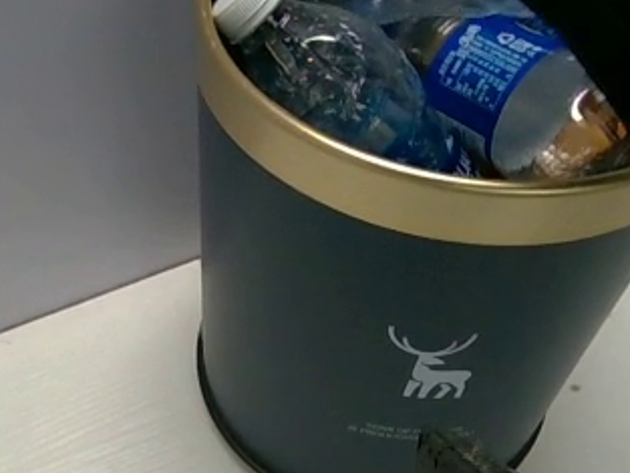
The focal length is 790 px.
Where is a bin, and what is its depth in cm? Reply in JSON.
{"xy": [437, 329], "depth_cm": 32.2}
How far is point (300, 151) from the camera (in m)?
0.278
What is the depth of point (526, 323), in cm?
32.3
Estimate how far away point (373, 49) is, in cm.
31.8
